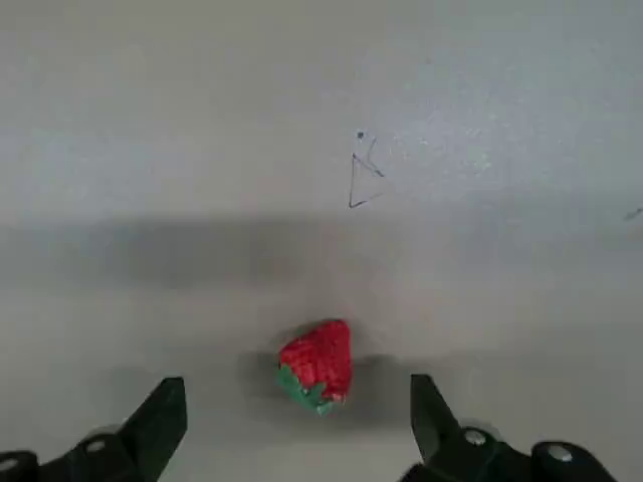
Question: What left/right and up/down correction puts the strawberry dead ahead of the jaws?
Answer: 0.6 cm right and 0.6 cm up in the gripper's own frame.

